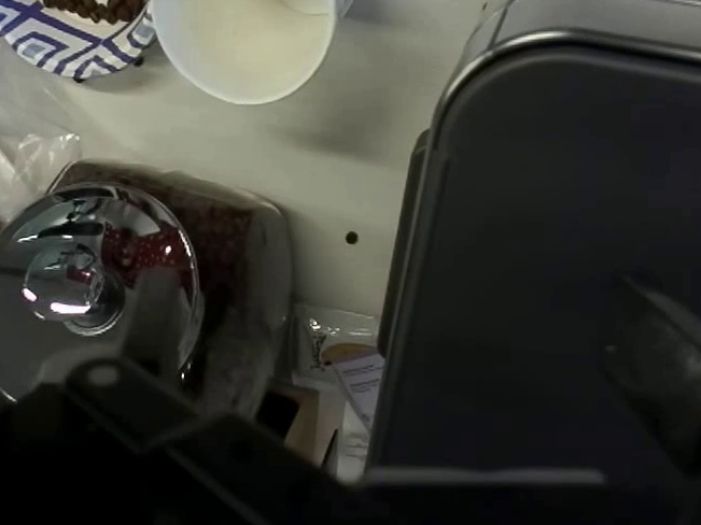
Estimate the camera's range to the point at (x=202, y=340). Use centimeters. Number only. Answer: 45
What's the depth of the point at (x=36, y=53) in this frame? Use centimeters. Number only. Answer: 48
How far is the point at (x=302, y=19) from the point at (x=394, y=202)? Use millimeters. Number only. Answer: 131
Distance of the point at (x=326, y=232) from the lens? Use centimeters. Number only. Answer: 53
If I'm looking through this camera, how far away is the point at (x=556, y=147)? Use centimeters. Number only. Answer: 23
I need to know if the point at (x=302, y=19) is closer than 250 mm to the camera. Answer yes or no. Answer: no
